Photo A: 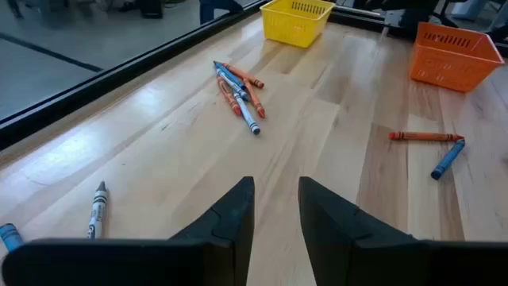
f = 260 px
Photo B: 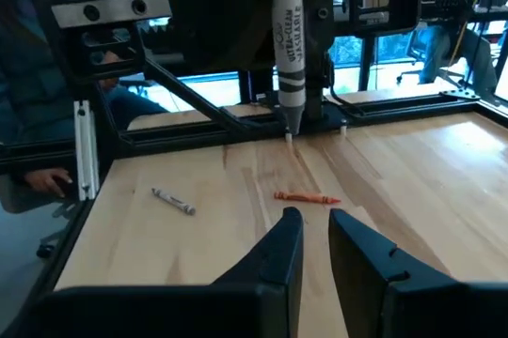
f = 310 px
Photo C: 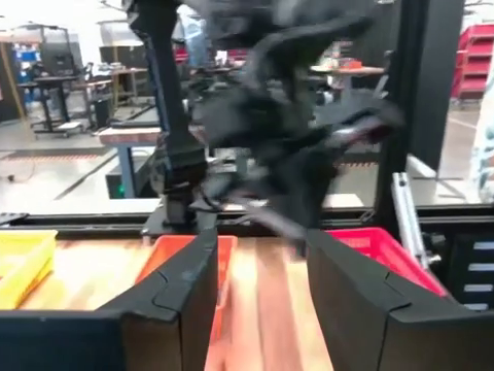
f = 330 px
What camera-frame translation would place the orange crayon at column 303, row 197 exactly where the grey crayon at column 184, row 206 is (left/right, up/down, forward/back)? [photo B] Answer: left by 160 mm, down by 11 mm and back by 15 mm
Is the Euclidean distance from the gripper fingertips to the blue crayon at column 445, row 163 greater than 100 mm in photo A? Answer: yes
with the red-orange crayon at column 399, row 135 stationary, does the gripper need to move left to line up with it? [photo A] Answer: no
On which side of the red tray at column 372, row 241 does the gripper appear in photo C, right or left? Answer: left
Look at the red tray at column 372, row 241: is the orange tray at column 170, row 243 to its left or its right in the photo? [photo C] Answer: left
